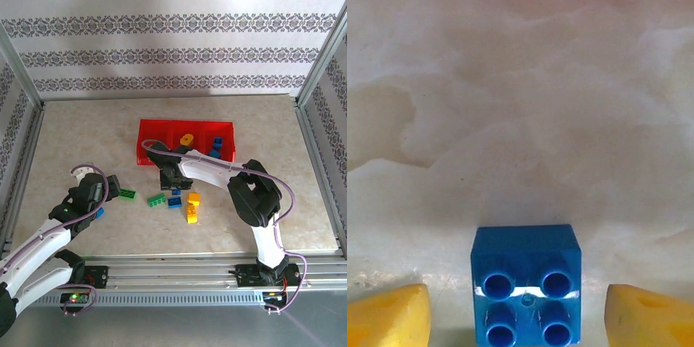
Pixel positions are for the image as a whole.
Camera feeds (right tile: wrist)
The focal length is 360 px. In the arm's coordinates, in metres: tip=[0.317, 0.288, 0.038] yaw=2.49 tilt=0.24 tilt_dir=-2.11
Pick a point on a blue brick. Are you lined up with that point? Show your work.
Blue brick: pixel (525, 286)
Spot straight below the gripper: (519, 285)
Offset right in the image ≈ 0.001 m
Offset up in the image ≈ 0.000 m
Image right, in the arm's axes = (cos(yaw), sin(yaw)) = (cos(2.49), sin(2.49)) = (-0.795, 0.606)
Image up, in the arm's axes = (-sin(yaw), cos(yaw)) = (-0.606, -0.795)
Move = offset right × image right + offset up × image up = 0.001 × (-0.795, 0.606) + 0.000 × (-0.606, -0.795) = (-0.001, 0.001) m
Target = tip + move = (0.317, 0.288) + (-0.001, 0.001) = (0.316, 0.289) m
Length of the move = √((-0.001)² + 0.001²) = 0.001 m
Lined up (within 0.02 m)? 0.001 < 0.02, so yes
